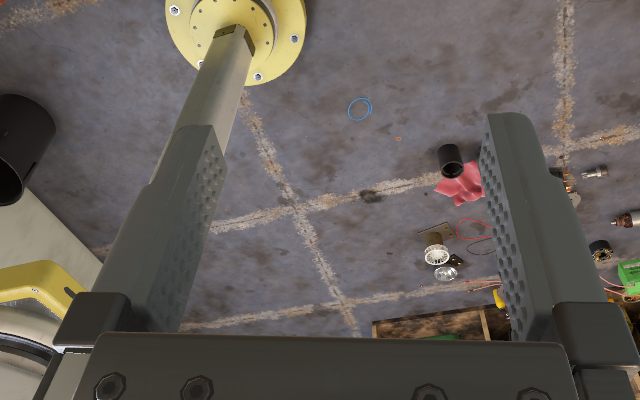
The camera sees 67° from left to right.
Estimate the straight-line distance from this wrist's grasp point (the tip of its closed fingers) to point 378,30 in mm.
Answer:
1257

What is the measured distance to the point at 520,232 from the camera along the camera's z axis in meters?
0.093

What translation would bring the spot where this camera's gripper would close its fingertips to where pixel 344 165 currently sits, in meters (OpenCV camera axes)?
(0.075, -0.100, 1.495)

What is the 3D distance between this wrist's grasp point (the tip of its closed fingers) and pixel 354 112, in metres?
1.376

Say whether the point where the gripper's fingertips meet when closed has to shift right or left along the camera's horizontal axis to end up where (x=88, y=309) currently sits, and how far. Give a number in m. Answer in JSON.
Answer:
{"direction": "left", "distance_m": 0.049}

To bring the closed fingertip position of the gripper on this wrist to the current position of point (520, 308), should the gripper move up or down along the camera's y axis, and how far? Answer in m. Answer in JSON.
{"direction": "down", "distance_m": 0.035}

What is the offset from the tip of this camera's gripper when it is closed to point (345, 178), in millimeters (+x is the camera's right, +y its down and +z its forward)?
(80, -58, 1534)

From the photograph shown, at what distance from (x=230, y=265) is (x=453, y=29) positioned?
1257 millimetres

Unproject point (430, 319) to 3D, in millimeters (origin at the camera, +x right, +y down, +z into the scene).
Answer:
(497, 538, 2191)

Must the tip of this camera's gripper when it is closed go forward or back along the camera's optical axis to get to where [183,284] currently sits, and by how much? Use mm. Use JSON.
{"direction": "back", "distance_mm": 23}

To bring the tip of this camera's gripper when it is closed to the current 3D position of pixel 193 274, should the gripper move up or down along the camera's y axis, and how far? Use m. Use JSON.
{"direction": "down", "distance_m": 0.033}

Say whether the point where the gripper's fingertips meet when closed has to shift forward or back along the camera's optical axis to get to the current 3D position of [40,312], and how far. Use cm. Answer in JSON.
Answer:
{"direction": "forward", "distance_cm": 31.1}

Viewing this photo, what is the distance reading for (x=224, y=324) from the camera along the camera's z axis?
233.3 cm

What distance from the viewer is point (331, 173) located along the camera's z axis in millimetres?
1650

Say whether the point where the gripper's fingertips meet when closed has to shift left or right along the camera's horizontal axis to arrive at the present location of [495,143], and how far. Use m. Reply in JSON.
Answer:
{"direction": "right", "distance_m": 0.033}

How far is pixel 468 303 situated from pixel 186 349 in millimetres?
2212

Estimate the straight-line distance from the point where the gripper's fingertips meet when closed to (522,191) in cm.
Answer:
4.7

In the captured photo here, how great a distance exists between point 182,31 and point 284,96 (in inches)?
13.24

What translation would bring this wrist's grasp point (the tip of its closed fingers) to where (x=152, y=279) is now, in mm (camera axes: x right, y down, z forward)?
(-40, 31, -34)

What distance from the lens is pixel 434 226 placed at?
1.805 meters
